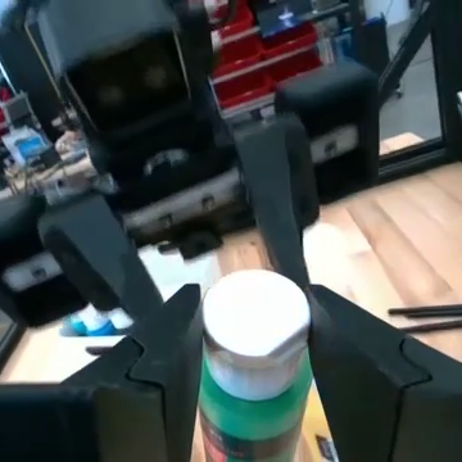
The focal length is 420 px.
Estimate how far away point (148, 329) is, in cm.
7.9
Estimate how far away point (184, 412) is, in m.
0.078
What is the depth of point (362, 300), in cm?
45.5
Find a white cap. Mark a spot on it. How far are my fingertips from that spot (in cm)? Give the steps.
Where the fingertips would meet: at (256, 307), depth ~ 11.0 cm
White cap: at (256, 303), depth ~ 10.0 cm
Forward = object depth - fingertip depth = 10.0 - 11.0 = -1.0 cm
Right of the fingertips ~ -0.1 cm
Down from the fingertips ~ -0.2 cm
Distance = sqrt(forward**2 + right**2 + down**2) = sqrt((-1.0)**2 + (-0.1)**2 + (-0.2)**2) = 1.0 cm
